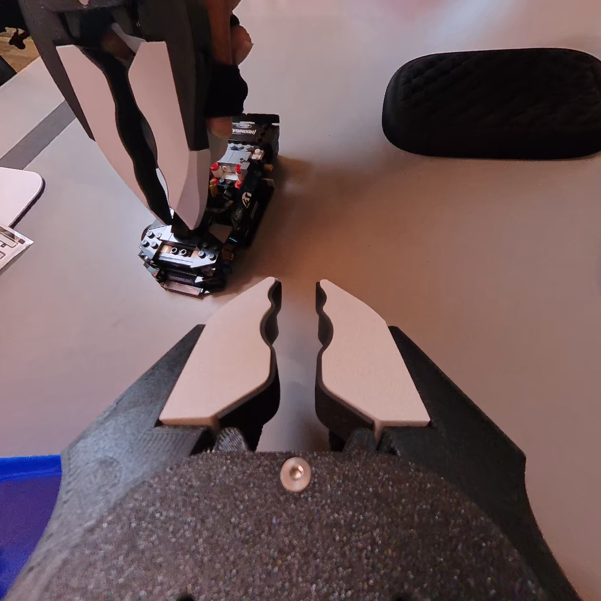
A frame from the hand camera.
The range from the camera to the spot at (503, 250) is 18 cm.
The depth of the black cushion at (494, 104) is 21 cm.
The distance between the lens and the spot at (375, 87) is 27 cm.
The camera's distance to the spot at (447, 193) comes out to 21 cm.
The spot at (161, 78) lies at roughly 12 cm from the camera.
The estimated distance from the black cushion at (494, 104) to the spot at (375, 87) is 12 cm.
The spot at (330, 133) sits 25 cm from the camera.
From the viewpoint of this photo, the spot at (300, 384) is 16 cm away.
